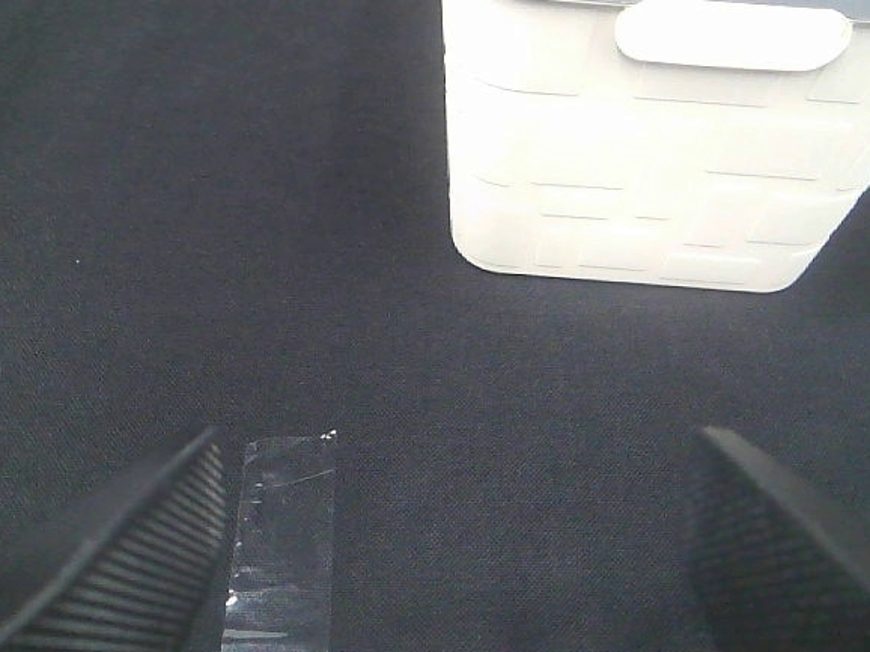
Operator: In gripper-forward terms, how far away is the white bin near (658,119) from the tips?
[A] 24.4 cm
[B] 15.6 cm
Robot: A
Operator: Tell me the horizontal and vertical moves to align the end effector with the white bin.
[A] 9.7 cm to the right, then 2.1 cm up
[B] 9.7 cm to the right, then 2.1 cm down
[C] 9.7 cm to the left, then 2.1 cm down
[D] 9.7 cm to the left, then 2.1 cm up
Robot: A
